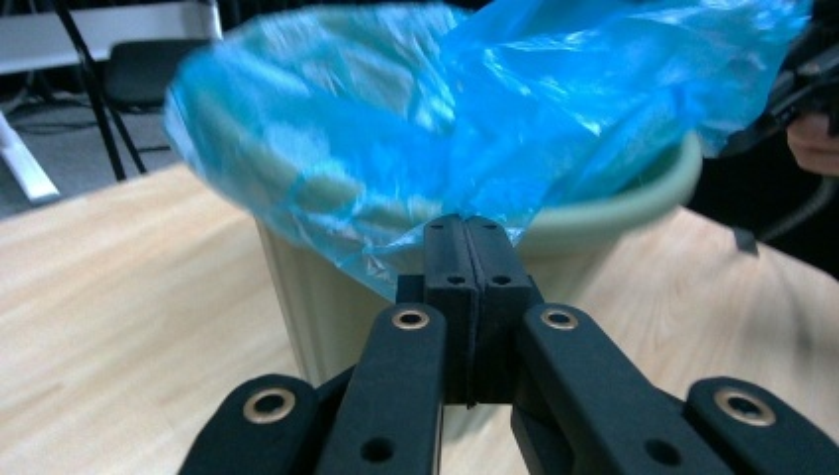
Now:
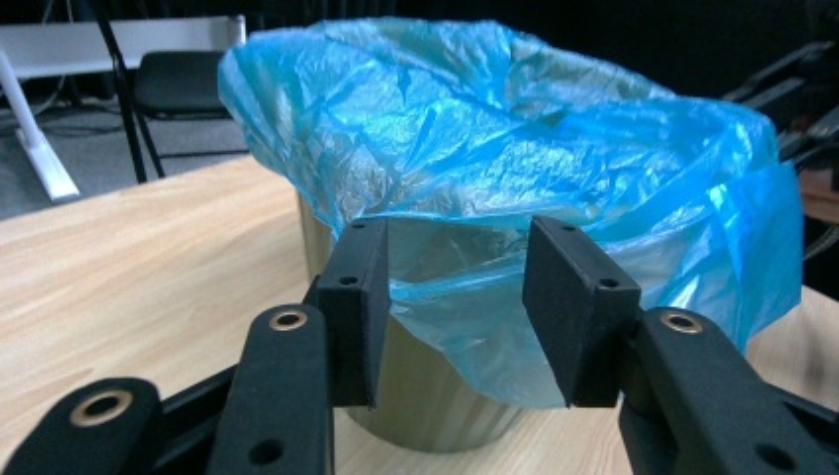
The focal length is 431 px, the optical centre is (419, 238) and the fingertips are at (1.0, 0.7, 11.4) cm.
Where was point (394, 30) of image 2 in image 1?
[338, 23]
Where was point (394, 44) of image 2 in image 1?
[340, 39]
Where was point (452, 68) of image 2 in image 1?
[404, 62]
